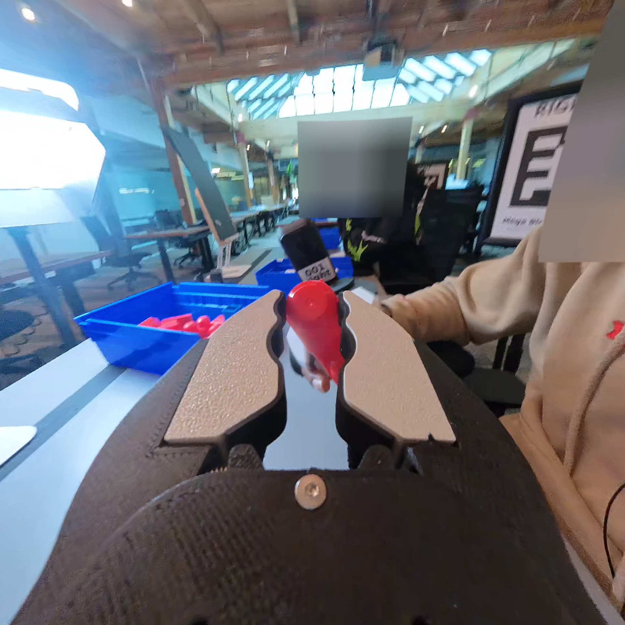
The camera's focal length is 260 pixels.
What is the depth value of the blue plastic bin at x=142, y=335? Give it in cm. Its depth is about 41.5 cm.
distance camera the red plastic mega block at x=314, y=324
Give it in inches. It's roughly 5.5 in from the lens.
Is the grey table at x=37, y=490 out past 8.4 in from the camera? yes
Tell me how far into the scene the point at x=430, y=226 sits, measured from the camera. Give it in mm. Estimated at 1184 mm.
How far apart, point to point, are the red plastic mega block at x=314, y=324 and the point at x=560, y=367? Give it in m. They're about 0.309 m apart.
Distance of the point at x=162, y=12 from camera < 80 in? no
